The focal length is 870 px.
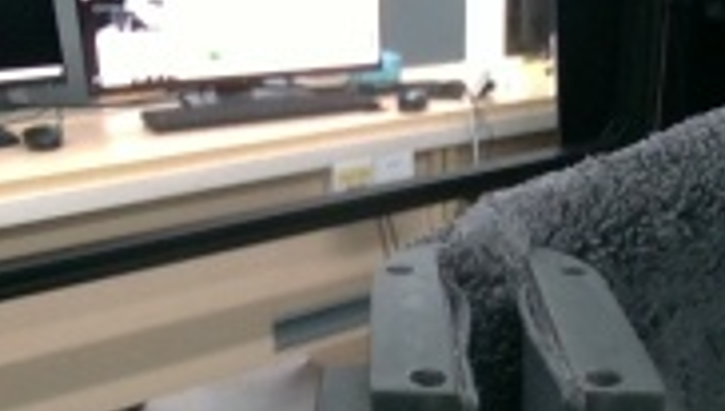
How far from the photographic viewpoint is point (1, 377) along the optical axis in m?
1.32

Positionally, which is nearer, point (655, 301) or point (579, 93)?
point (655, 301)

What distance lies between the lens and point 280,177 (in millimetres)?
1453

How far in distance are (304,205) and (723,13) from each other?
0.78 m

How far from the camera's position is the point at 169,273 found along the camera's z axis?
143.2cm

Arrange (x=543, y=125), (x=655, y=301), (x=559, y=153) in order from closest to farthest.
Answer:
(x=655, y=301), (x=559, y=153), (x=543, y=125)

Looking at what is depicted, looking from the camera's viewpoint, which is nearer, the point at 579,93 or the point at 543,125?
the point at 579,93

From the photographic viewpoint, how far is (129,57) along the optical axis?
1.66 m

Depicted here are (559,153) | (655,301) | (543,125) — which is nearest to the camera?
(655,301)

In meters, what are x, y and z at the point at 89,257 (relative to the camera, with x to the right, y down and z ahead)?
(-0.313, 0.061, 1.004)

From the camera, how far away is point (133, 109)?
5.673 ft

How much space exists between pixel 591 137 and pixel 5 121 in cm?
103.3

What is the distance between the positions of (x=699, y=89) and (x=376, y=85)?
65.6 cm

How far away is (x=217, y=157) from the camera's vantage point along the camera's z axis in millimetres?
1402

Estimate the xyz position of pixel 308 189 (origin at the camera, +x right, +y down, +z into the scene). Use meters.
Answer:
(-0.090, -0.025, 1.488)

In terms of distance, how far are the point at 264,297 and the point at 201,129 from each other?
0.32 meters

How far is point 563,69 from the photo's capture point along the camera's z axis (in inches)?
55.58

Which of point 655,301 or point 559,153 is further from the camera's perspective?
point 559,153

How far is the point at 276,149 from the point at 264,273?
0.22m

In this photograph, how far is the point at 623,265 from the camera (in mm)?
122

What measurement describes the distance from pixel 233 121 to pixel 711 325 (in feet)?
4.88

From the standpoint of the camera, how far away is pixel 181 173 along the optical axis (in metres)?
1.35

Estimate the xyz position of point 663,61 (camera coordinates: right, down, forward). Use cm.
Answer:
(48.3, -22.9, 139.1)
